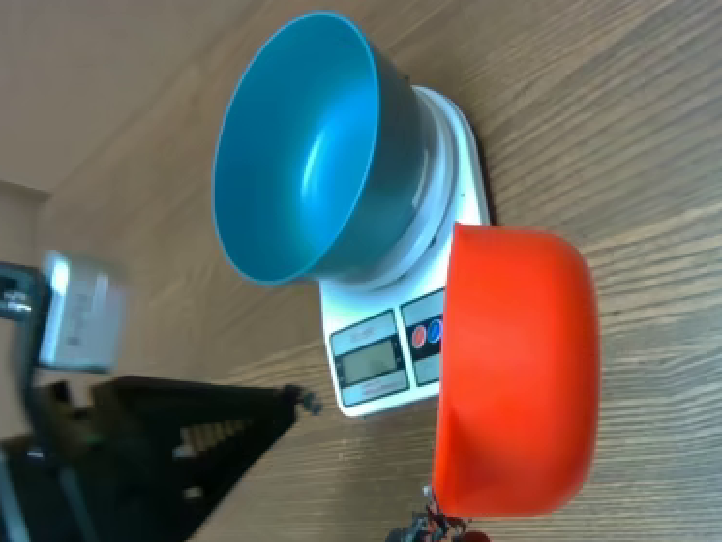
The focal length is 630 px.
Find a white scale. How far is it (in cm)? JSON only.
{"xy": [384, 328], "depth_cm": 42.7}
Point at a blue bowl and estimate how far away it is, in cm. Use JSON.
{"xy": [318, 159], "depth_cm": 45.6}
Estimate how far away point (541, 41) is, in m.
0.397
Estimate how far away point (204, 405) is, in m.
0.273
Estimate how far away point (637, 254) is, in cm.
34.0
